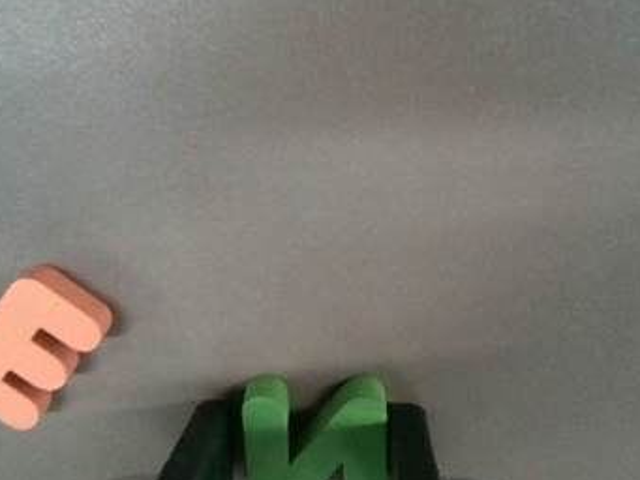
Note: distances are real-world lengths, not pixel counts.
(1) Measure point (34, 83) to point (216, 366), straight line. Reply in plain English.
Solution: Best guess: 7 cm.
(2) Say whether point (509, 117) is located less than 7.7 cm from the camera that shot this. Yes or no?
Solution: no
(3) Given 30 cm, is point (216, 366) nearer the camera than that? Yes or no?
Solution: yes
(4) Point (443, 21) and point (181, 409): which one is nearer to the camera? Reply in plain English.
Solution: Point (443, 21), I think.
